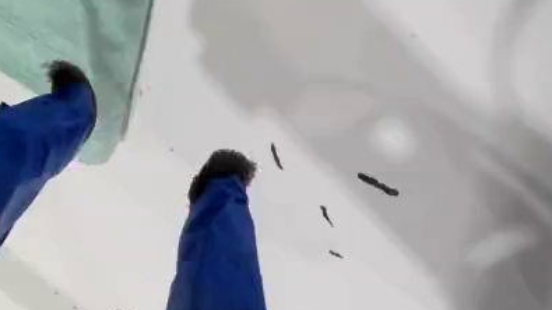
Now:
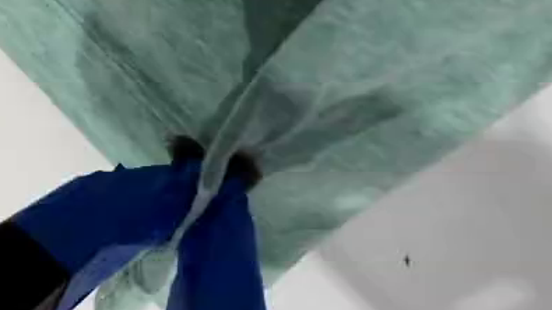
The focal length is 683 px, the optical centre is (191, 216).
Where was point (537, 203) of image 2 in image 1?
[190, 3]
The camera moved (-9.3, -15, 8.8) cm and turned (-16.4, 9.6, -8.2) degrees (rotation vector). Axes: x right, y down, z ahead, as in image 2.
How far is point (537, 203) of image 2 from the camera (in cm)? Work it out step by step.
Match in image 1: (190, 3)
Lens distortion: small
Without the rotation = (190, 3) rotated by (16.4, -9.6, 8.2) degrees = (116, -250)
Disparity in y = -250 - 203 = -453 px
Pixels from centre = -250 - 216 = -466 px
Depth = (focal length * move down - pixels from centre * move ahead) / disparity = (683 * (-15) - (-466) * 8.8) / (-453) = (-10245 - (-4100.8)) / (-453) = -6144.2 / (-453) = 13.6 cm
